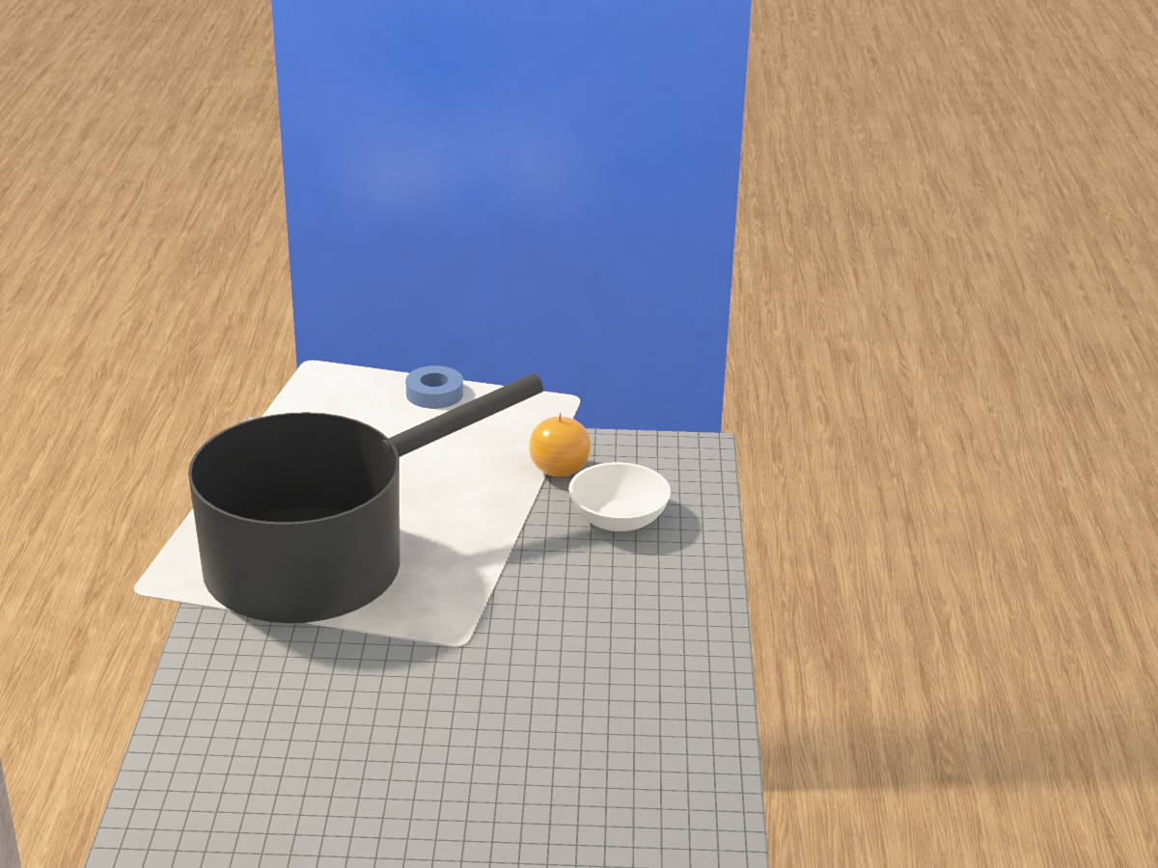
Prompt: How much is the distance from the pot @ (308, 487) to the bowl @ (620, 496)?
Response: ~0.32m

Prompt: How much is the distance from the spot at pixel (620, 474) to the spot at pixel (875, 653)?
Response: ~1.30m

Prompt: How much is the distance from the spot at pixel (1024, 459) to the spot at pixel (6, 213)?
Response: ~2.54m

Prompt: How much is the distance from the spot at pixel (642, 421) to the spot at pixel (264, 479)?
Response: ~0.72m

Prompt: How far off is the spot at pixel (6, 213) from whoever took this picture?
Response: ~4.51m

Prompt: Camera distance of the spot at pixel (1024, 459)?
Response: ~3.62m

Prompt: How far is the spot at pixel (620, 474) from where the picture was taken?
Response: ~1.91m

